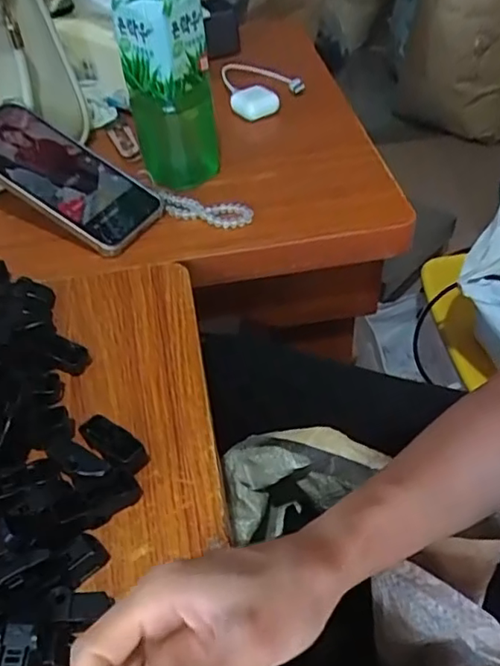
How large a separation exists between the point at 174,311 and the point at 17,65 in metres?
0.27

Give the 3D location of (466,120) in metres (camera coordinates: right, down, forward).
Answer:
(0.577, -0.555, 1.649)

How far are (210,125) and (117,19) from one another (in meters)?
0.11

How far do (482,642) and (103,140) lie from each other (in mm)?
572

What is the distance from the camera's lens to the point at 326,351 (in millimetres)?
646

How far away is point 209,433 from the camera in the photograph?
0.37 metres

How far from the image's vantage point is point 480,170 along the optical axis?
1627 millimetres

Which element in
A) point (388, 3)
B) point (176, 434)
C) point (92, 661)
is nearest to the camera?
point (92, 661)

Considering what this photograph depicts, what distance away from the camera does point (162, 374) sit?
40.4 centimetres

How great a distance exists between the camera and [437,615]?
300mm

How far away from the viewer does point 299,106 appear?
2.186 ft

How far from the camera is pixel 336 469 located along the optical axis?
18.73 inches

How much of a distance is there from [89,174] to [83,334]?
0.543ft

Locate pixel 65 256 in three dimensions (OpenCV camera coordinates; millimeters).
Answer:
(-154, -61, 509)

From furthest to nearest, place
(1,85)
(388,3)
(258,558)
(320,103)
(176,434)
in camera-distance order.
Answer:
(388,3) → (320,103) → (1,85) → (176,434) → (258,558)

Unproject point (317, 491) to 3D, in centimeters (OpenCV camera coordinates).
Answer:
(5.9, 13.9, 49.6)

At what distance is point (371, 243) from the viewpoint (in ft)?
1.68

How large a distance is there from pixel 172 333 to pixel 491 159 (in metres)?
1.48

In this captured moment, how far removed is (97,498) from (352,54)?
1952mm

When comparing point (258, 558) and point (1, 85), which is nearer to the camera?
point (258, 558)

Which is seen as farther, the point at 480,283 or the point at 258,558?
the point at 480,283

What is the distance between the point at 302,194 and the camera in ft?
1.83

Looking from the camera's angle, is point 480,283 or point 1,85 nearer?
point 1,85
